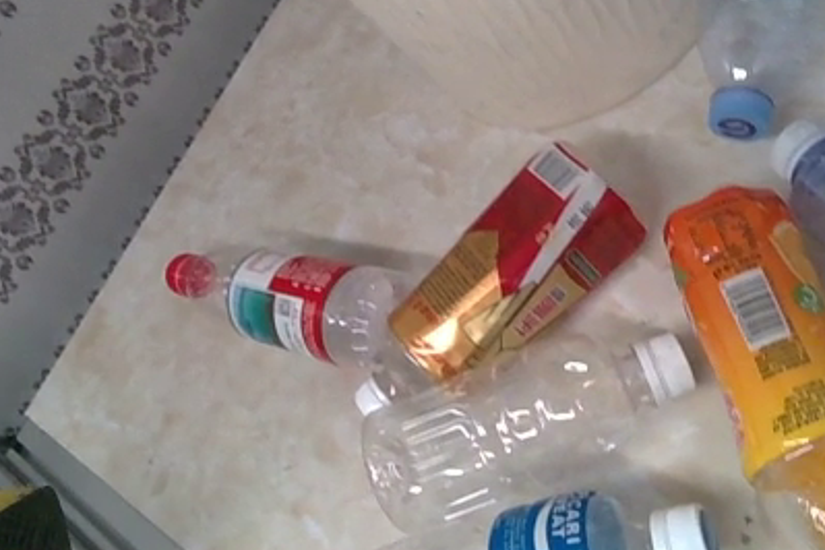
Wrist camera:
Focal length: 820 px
Panning a tight window horizontally from the orange juice bottle at (819, 439) toward the unlabelled bottle at (447, 455): is that a pan to the right or left?

Left.

From the camera's viewpoint, should the orange juice bottle at (819, 439) be moved right or left to close the sideways gap to the unlabelled bottle at (447, 455)?

Left.

